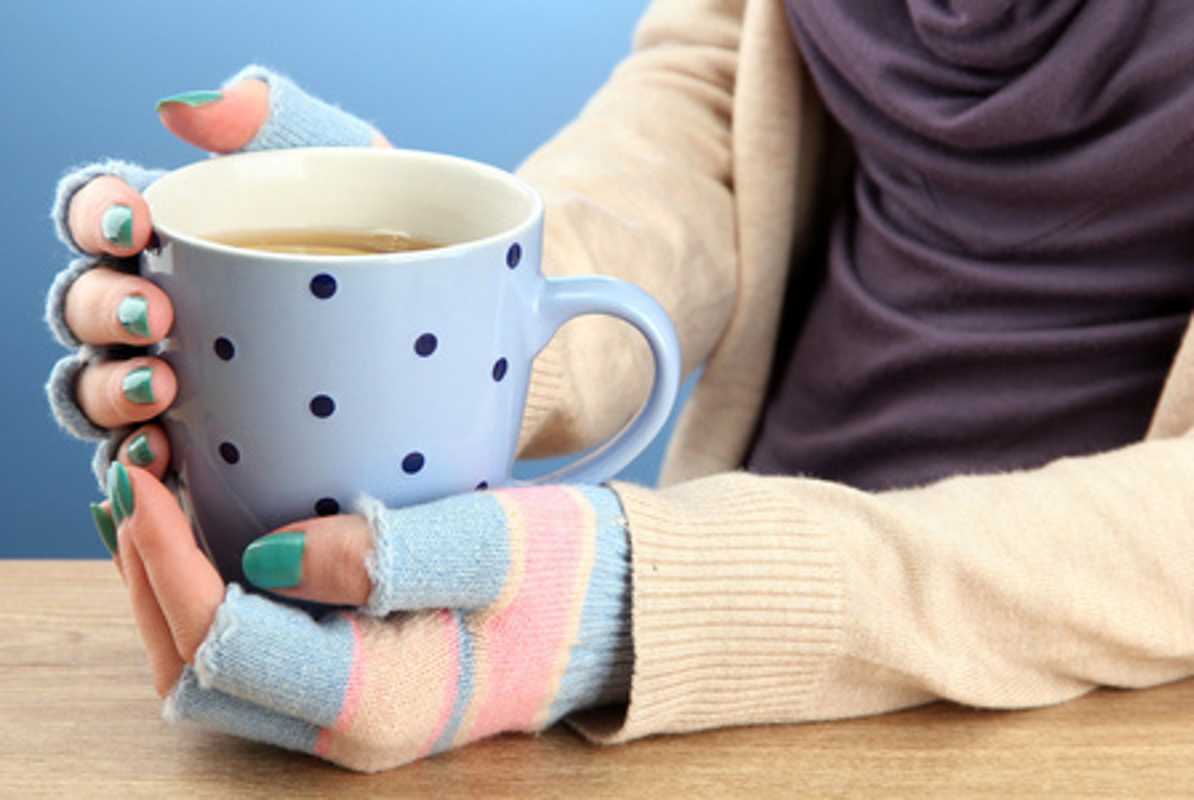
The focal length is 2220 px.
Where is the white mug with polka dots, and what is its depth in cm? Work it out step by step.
Pixel: (366, 337)
Edges: (163, 348), (664, 316)
Size in pixels = √((664 - 163)² + (348 - 316)²) = 502 px
Physical size ≈ 12.3 cm
Depth = focal length × physical size / size in pixels = 2220 × 12.3 / 502 = 54.4 cm
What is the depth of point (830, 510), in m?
0.621
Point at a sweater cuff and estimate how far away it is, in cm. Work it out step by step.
Pixel: (726, 609)
Edges: (683, 732), (768, 481)
Size in pixels = √((768 - 683)² + (732 - 481)²) = 265 px
Physical size ≈ 7.1 cm
Depth = focal length × physical size / size in pixels = 2220 × 7.1 / 265 = 59.5 cm
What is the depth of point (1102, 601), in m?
0.639
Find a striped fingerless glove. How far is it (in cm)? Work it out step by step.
Pixel: (435, 636)
Edges: (169, 716), (627, 566)
Size in pixels = √((627 - 169)² + (716 - 566)²) = 482 px
Physical size ≈ 12.1 cm
Depth = focal length × physical size / size in pixels = 2220 × 12.1 / 482 = 55.7 cm
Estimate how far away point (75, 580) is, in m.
0.675
